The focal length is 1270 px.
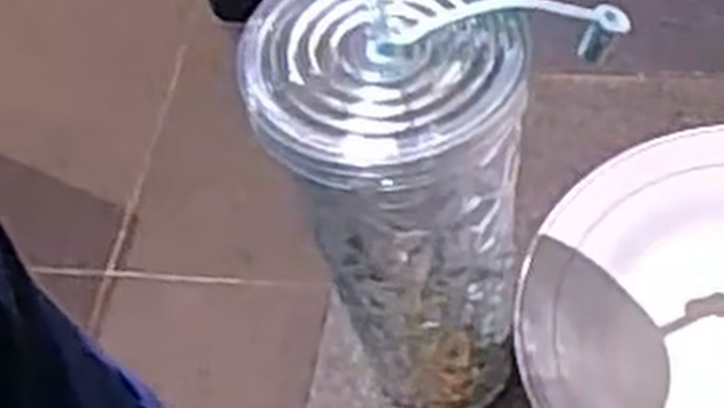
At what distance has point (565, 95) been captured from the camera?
0.720 meters

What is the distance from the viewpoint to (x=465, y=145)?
437 mm

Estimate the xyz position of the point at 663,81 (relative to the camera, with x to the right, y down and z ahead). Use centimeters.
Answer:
(17.2, -7.0, 71.1)

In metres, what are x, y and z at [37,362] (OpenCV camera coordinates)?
(-0.084, 0.041, 0.344)

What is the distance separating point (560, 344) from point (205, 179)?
48.94 inches

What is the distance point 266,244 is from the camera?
1707 millimetres

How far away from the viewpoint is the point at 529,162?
0.693 m

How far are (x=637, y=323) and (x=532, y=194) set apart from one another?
10.7 cm

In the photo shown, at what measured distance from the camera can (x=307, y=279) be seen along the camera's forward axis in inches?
65.27

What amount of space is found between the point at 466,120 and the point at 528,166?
265 millimetres

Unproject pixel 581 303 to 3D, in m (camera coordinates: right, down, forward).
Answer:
(0.106, 0.048, 0.605)

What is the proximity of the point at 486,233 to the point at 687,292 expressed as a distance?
0.170 meters

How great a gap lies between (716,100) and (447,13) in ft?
0.949

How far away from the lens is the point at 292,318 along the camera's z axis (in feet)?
5.360

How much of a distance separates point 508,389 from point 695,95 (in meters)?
0.210

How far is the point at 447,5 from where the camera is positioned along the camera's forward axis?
0.457 meters

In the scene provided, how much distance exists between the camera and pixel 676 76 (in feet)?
2.327

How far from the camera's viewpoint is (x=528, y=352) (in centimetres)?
58.4
